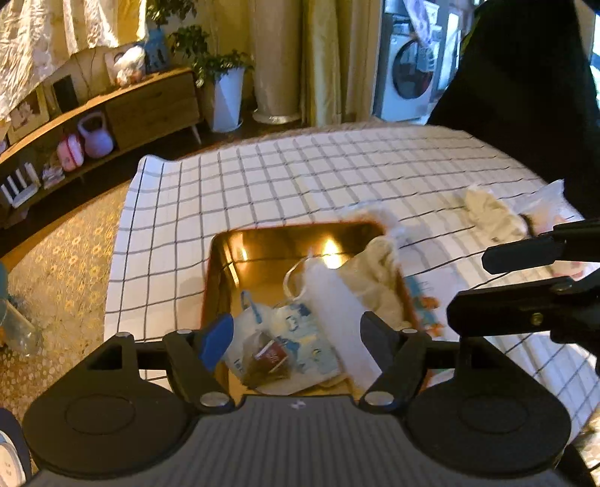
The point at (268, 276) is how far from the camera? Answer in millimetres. 325
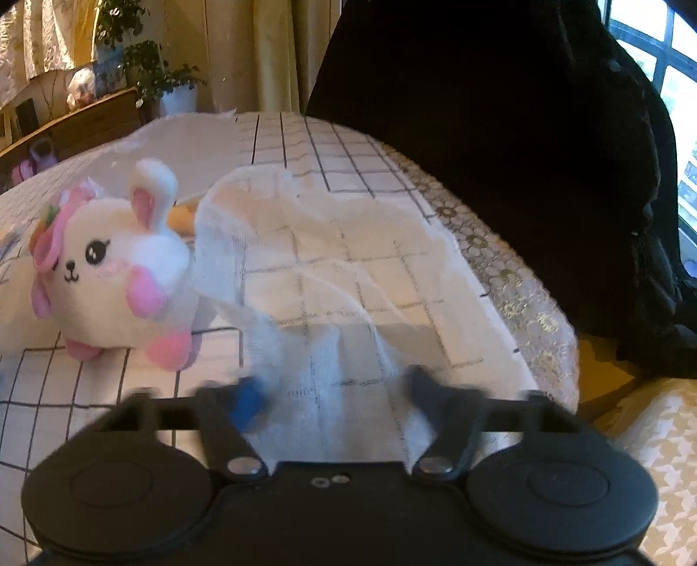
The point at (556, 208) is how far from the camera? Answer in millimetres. 364
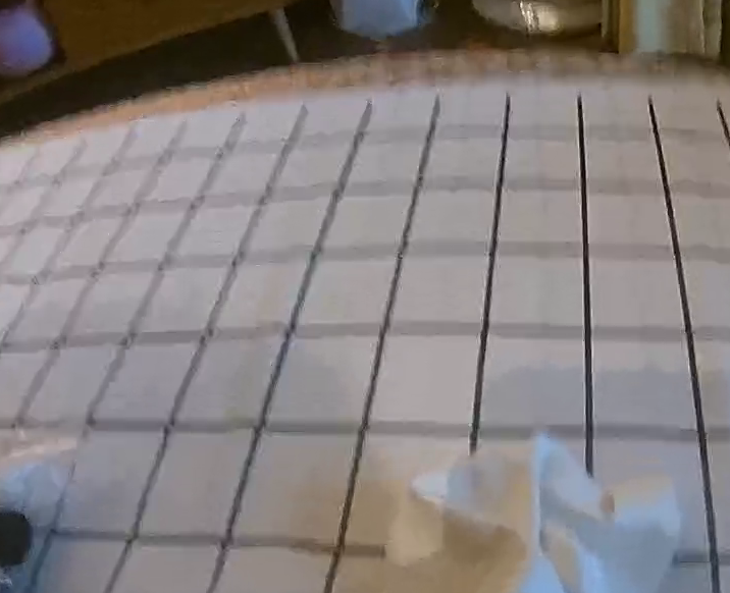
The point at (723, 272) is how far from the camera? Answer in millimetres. 277
